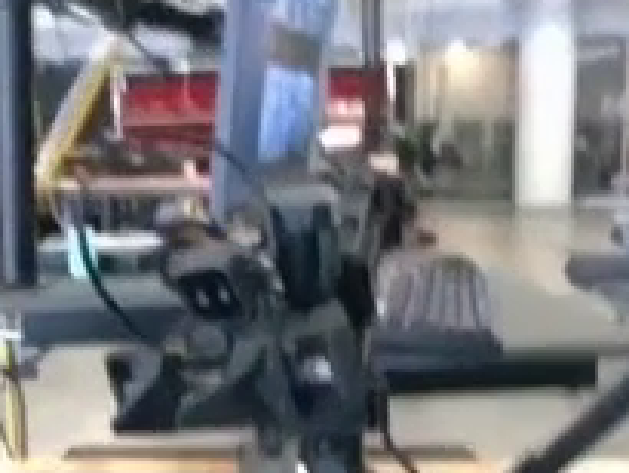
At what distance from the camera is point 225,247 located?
650 mm

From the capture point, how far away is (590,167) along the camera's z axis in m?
4.424

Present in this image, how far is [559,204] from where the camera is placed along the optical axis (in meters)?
4.346

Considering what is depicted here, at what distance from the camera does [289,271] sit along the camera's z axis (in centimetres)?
65.6

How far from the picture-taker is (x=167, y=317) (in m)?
0.679

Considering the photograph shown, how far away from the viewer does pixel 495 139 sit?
440.0 cm
